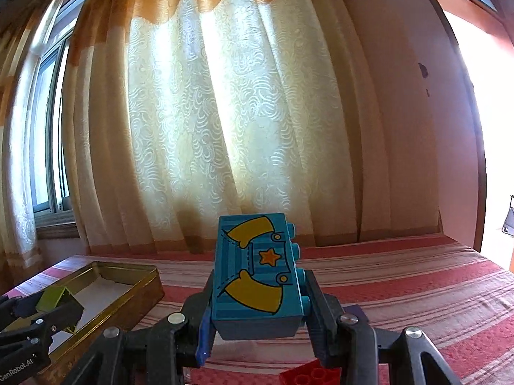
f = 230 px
If the robot picked up the blue toy block at (255, 276), would it need to carry it left or right to reach the tin at (133, 294)?
A: left
B: right
A: left
Depth from the camera, the blue toy block at (255, 276) as reference: is the tin at (133, 294) closer or farther?
A: closer
B: farther
B: farther
Is the blue toy block at (255, 276) over 0.02 m wide?
A: No
B: Yes
B: Yes
